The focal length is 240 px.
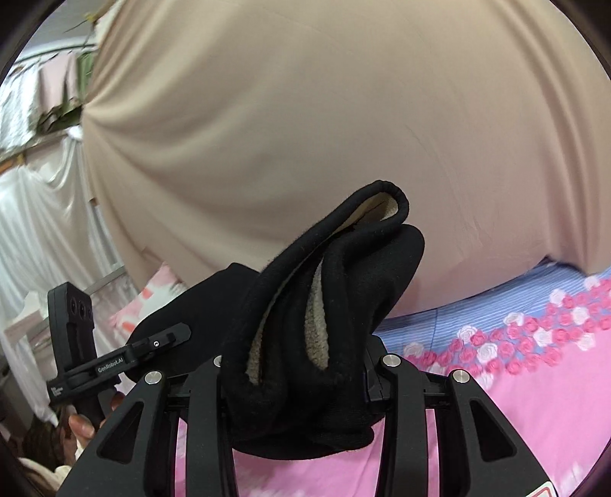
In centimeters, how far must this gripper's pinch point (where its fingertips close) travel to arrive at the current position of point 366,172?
20.9

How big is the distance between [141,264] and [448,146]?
101.0 cm

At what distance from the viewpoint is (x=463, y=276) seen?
11.80 inches

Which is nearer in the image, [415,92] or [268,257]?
[415,92]

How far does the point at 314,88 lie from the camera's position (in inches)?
9.24

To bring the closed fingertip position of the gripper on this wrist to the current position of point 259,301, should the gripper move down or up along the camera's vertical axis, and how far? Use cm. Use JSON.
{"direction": "up", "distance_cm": 2.1}

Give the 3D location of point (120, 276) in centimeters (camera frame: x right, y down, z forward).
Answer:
(-75.8, 8.5, 73.5)

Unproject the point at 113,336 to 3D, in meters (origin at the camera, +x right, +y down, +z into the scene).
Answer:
(-0.770, 0.320, 0.657)

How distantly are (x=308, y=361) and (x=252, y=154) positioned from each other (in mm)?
310

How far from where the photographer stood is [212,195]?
0.385 m

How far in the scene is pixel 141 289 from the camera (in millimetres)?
782

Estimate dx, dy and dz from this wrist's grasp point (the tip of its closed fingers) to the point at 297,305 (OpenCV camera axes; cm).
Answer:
(-0.5, -1.8, -4.2)

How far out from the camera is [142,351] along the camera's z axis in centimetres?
16.3

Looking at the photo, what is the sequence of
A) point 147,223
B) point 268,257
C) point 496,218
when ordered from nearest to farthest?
point 496,218 < point 268,257 < point 147,223

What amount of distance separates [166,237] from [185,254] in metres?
0.084

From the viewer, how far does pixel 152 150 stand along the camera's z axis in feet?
1.267

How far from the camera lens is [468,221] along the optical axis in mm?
250

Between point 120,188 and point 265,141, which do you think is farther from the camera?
point 120,188

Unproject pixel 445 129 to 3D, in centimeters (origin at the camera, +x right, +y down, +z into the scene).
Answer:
(15.7, -14.4, 20.6)

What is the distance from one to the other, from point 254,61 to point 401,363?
1.176ft

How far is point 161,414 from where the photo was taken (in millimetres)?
50

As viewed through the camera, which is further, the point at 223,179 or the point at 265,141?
the point at 223,179

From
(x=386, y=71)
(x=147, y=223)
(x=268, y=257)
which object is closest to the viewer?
(x=386, y=71)

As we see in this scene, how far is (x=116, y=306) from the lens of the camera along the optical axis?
2.302 feet

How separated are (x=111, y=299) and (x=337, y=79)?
3.332 ft

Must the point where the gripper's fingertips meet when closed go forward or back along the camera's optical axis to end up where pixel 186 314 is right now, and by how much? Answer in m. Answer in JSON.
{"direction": "forward", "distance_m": 0.086}

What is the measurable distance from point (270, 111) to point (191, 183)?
0.710 ft
